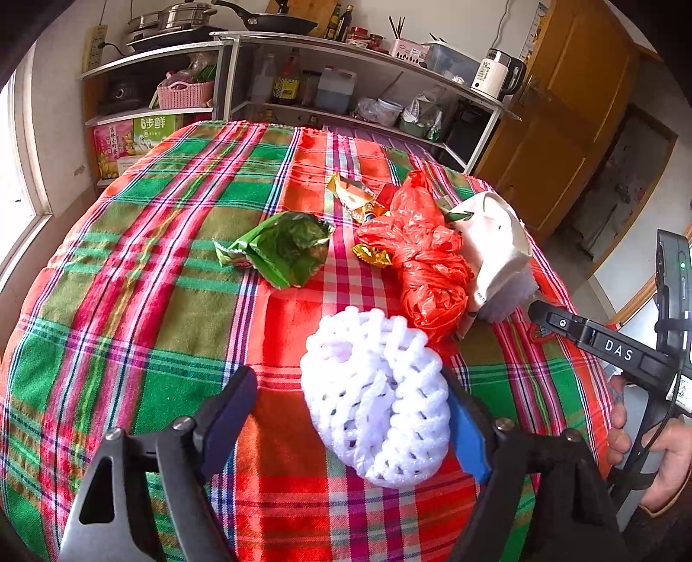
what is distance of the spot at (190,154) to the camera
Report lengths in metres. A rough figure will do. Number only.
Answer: 0.25
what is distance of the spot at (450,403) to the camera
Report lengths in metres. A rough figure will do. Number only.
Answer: 0.09
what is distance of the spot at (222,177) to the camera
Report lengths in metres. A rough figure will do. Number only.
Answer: 0.23
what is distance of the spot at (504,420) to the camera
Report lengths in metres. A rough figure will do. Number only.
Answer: 0.07
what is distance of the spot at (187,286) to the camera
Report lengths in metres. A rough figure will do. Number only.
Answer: 0.14
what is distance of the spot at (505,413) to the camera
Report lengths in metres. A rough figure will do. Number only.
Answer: 0.14
